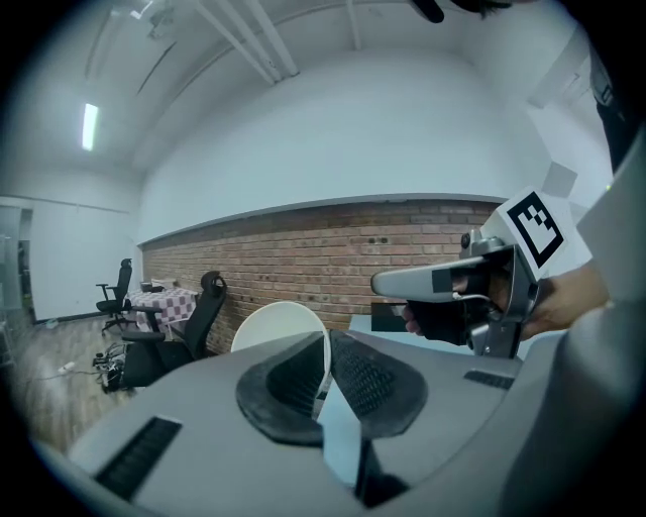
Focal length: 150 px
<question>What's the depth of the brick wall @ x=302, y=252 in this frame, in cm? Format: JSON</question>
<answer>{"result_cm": 98.5}</answer>
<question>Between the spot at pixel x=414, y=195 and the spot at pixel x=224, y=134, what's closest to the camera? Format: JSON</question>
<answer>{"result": "spot at pixel x=414, y=195"}</answer>
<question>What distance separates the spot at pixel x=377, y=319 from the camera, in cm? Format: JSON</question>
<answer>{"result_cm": 64.9}</answer>
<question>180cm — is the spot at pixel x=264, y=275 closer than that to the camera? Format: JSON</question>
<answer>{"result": true}</answer>
